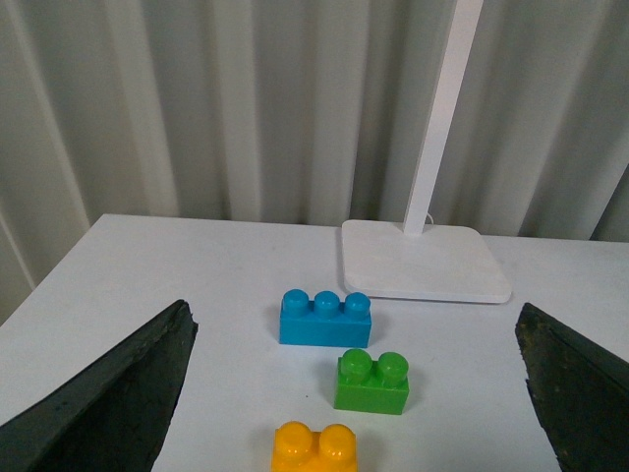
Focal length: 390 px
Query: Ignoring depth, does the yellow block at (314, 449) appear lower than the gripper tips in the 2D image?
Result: yes
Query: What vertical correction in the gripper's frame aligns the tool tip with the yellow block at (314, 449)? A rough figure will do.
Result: down 21 centimetres
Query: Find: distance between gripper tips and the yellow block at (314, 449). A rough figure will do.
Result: 23 centimetres
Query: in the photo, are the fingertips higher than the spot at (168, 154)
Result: no
